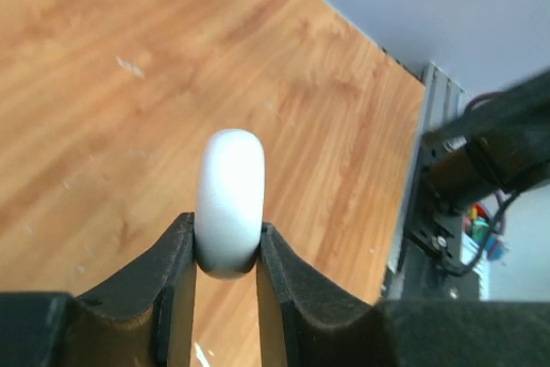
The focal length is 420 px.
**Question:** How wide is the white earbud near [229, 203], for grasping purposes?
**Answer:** ~1.9 centimeters

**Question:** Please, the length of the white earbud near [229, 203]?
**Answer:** ~4.4 centimeters

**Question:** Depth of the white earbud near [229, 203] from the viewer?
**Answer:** ~11.7 centimeters

